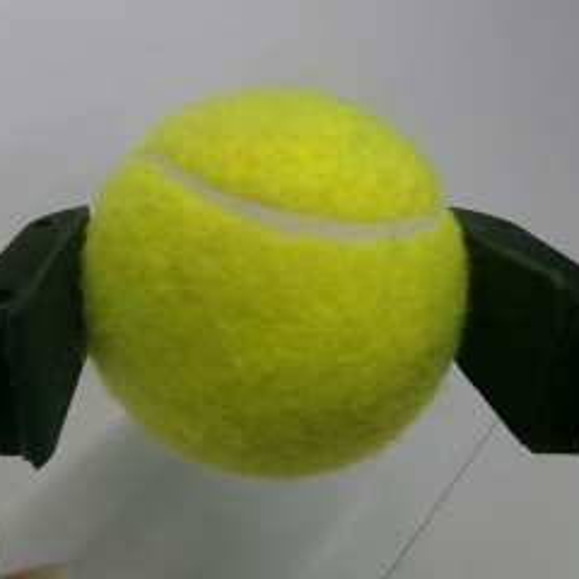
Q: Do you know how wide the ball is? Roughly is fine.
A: Roughly 69 mm
